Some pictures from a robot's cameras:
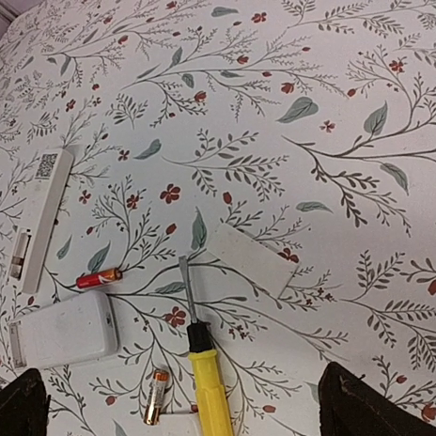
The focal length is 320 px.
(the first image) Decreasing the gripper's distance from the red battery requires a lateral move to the left.
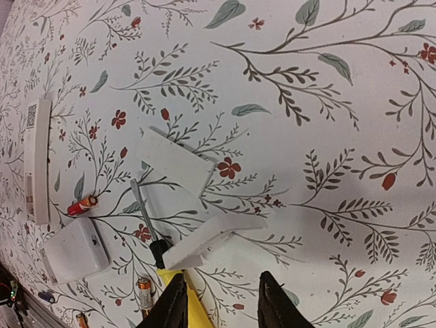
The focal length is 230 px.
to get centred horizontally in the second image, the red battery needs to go right.
